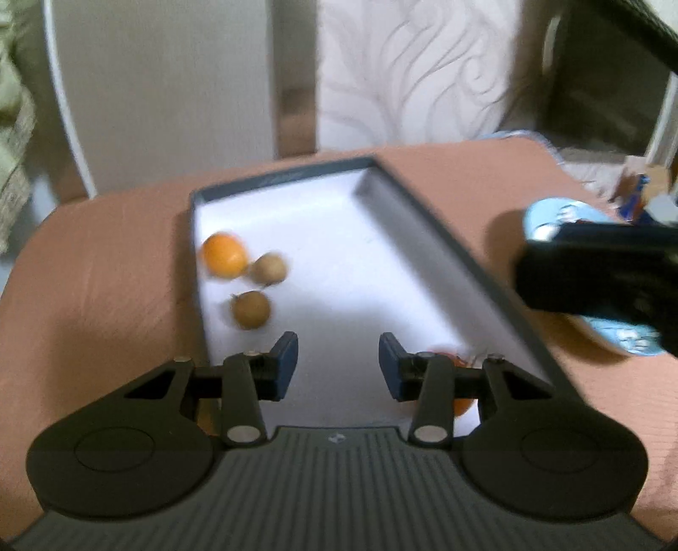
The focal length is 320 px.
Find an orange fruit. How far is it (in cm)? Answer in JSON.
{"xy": [224, 255], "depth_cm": 21.0}
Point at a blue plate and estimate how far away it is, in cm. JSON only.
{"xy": [545, 215], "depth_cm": 27.7}
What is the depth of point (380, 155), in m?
0.38
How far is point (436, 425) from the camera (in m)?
0.06
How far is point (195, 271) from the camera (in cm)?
19.1
